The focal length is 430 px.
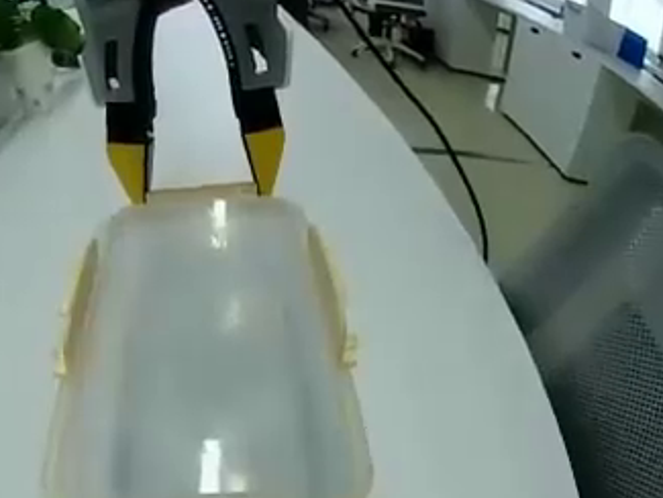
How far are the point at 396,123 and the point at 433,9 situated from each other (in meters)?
1.64

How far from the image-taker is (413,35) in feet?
11.61

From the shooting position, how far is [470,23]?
306.4 cm

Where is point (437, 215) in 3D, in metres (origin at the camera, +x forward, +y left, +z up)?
(0.383, -0.096, 0.032)

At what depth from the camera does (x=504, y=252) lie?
1.75 m

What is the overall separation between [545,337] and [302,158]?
275 mm

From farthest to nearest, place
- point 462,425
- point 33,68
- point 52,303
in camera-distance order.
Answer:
point 33,68 > point 52,303 > point 462,425

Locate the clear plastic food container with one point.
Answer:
[209,376]

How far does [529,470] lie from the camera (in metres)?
0.21

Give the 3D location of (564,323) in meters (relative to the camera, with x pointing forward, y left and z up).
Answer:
(0.297, -0.183, -0.046)

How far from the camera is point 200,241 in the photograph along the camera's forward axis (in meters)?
0.23

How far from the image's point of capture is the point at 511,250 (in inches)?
69.42

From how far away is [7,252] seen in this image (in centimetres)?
29.2

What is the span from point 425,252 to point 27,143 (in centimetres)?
47.4

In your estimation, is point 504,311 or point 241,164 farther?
point 241,164

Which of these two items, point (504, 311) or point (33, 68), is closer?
point (504, 311)

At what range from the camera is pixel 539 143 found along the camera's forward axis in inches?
100.81

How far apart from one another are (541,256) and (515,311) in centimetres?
5.0
